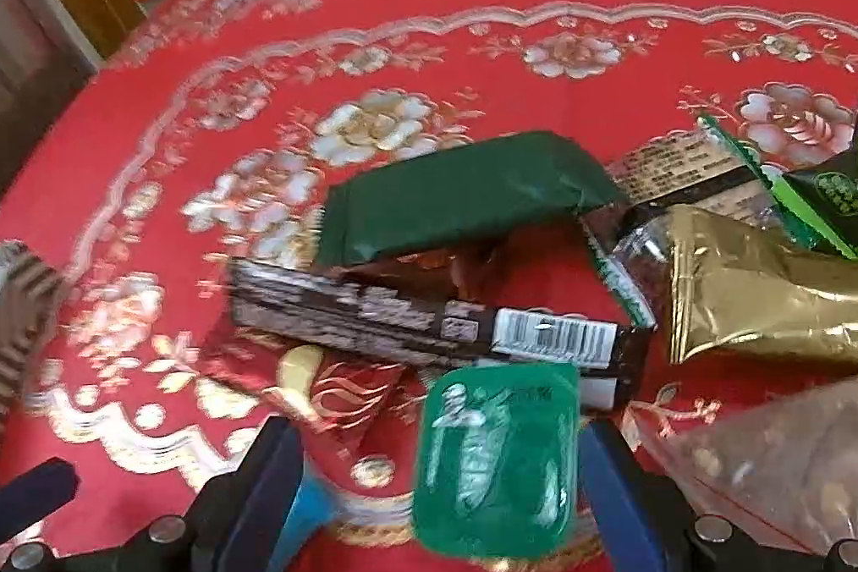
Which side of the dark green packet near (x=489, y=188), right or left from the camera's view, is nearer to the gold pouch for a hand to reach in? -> Right.
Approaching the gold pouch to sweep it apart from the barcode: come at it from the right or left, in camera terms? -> Left.
